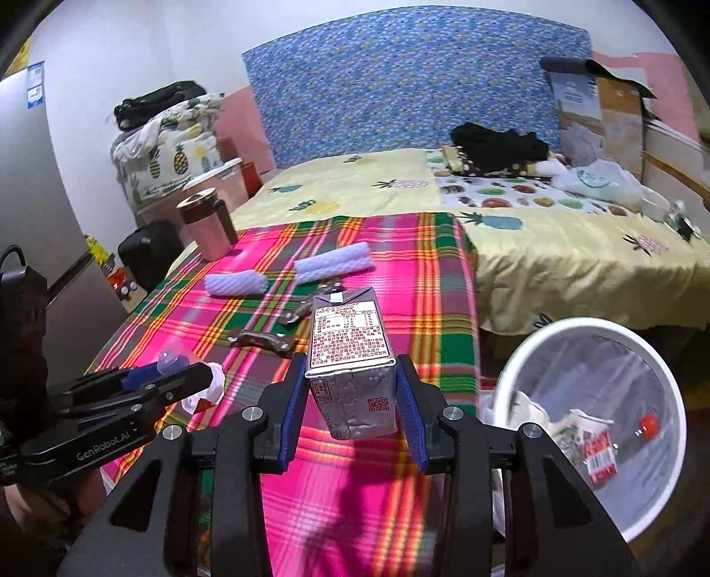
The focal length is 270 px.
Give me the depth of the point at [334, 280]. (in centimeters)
About 34.9 centimeters.
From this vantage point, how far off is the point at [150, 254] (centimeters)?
About 87.9 centimeters.
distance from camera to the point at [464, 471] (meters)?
About 0.051 meters.
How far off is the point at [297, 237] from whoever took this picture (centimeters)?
About 50.2 centimeters.
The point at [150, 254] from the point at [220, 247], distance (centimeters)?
About 66.3 centimeters.
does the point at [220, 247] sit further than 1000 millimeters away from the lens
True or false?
False.
